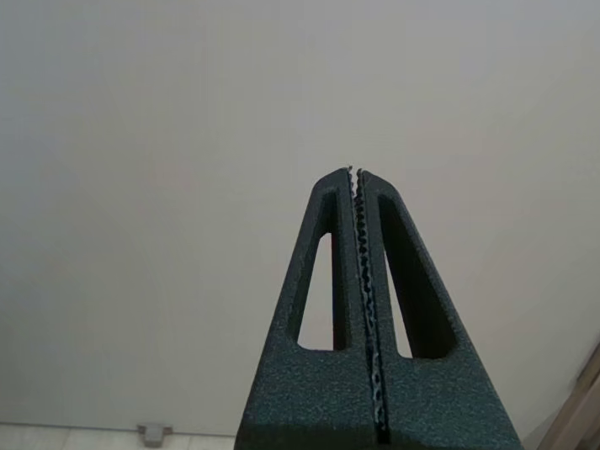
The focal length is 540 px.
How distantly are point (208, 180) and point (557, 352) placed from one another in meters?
0.49

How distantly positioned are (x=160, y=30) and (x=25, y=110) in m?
0.17

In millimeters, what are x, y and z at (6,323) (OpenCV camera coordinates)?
(-390, 131, 708)

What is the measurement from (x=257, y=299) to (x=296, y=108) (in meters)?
0.26

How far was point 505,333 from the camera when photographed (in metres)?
0.68

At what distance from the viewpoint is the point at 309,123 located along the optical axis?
1.679 ft

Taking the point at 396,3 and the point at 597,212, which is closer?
the point at 396,3

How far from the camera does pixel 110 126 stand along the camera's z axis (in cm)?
52.4

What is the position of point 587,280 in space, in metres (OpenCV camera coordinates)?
(0.330, 0.064, 0.614)

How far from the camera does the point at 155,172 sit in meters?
0.55

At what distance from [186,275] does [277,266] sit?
0.360 ft

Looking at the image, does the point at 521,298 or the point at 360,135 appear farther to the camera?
the point at 521,298

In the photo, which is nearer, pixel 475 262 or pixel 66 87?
pixel 66 87

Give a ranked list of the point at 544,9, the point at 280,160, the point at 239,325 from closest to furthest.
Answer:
the point at 544,9 < the point at 280,160 < the point at 239,325

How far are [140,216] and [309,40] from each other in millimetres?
268

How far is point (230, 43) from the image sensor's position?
469 millimetres

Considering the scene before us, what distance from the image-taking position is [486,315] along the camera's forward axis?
25.88 inches

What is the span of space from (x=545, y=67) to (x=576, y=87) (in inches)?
1.46

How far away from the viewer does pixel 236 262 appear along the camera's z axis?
2.047 ft

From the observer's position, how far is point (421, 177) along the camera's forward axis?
54.2 centimetres

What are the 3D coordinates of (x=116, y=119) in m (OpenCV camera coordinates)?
(-0.179, -0.102, 0.519)

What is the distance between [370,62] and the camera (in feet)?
1.55

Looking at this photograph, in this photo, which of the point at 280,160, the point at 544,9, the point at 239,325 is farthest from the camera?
the point at 239,325
